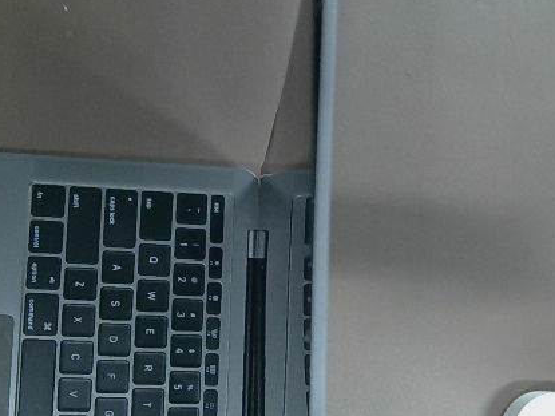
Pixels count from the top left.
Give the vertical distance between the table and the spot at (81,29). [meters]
0.000

